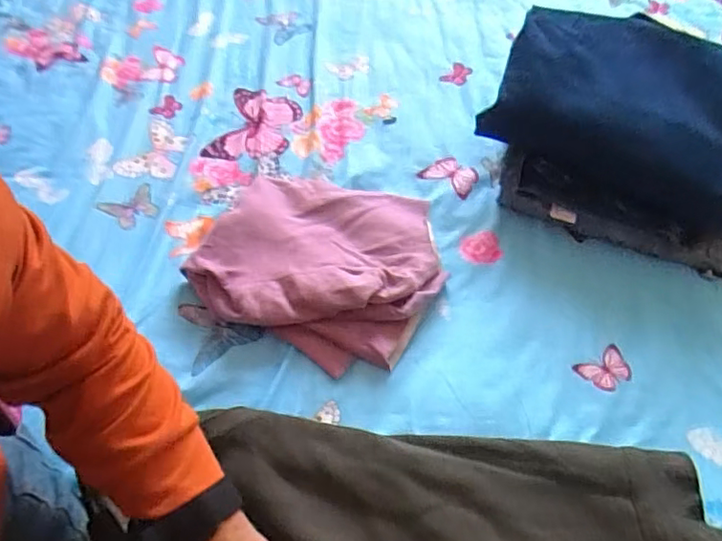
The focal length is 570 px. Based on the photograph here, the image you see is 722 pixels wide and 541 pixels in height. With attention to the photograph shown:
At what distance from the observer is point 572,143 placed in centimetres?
66.6

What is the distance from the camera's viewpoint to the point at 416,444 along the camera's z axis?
50.1cm

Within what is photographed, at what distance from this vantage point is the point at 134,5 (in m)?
1.04

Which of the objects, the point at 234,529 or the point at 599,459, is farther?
the point at 599,459

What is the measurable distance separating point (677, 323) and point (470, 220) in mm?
246

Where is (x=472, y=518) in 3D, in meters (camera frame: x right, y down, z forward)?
(0.089, 0.198, 0.462)

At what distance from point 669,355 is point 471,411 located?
0.22 metres

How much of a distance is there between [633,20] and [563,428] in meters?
0.51

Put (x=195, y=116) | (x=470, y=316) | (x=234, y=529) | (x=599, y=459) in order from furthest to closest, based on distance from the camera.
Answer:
(x=195, y=116) > (x=470, y=316) > (x=599, y=459) > (x=234, y=529)

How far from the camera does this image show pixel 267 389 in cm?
54.9

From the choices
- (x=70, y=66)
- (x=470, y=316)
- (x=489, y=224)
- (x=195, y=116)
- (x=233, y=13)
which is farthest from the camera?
(x=233, y=13)

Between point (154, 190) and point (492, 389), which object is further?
point (154, 190)

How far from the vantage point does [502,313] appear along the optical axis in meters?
0.62

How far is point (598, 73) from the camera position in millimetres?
686

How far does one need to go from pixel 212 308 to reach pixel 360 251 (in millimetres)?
175

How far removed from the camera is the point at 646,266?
0.67 meters

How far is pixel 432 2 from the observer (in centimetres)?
108.0

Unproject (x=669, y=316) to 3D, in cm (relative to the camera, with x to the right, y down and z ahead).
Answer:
(32.8, 4.9, 63.2)

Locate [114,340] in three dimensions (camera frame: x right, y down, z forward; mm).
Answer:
(-157, 45, 353)

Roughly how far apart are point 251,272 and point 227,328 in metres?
0.06

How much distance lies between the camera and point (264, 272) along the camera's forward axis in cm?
59.4

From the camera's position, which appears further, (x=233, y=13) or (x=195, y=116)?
(x=233, y=13)

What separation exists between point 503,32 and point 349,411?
74.5 cm
